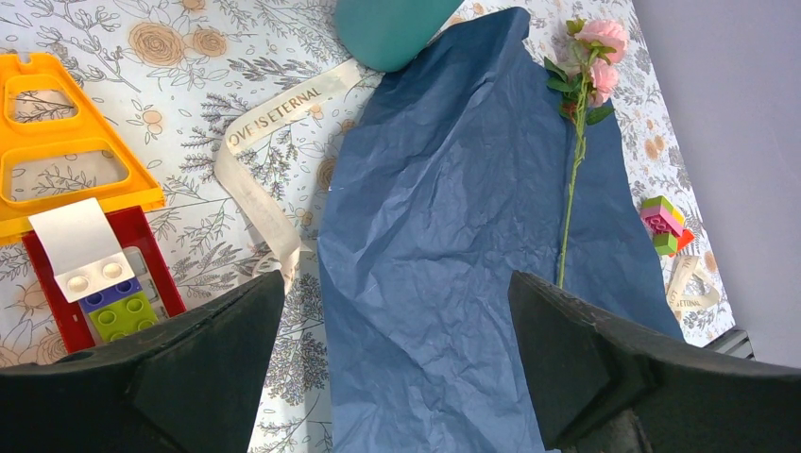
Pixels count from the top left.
Prompt: To get the toy out of the picture by the shortest sideways route, do I slide it right or left?
Response: Left

Prompt: To get the toy more centred, should the arm rotate the camera a bit right?
Response: No

